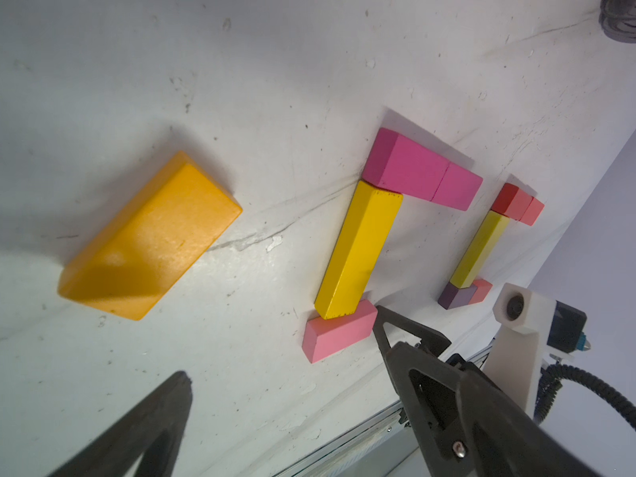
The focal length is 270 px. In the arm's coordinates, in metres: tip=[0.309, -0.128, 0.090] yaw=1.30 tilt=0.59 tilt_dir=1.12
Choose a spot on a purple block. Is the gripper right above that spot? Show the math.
Purple block: at (454, 295)
Where the gripper would land: (254, 270)
Offset right in the picture ≈ 0.220 m
Offset up in the picture ≈ -0.130 m
Picture right, in the arm's axes = (cos(yaw), sin(yaw)) = (cos(1.30), sin(1.30)) = (0.267, 0.964)
Picture up, in the arm's axes = (-sin(yaw), cos(yaw)) = (-0.964, 0.267)
Move = offset right × picture right + offset up × picture up = 0.220 × (0.267, 0.964) + (-0.130) × (-0.964, 0.267) = (0.184, 0.177) m
Target = tip + move = (0.309, -0.128) + (0.184, 0.177) = (0.493, 0.049) m
Length of the move = √(0.184² + 0.177²) = 0.255 m
Lined up (within 0.02 m)? 0.255 ≥ 0.02, so no
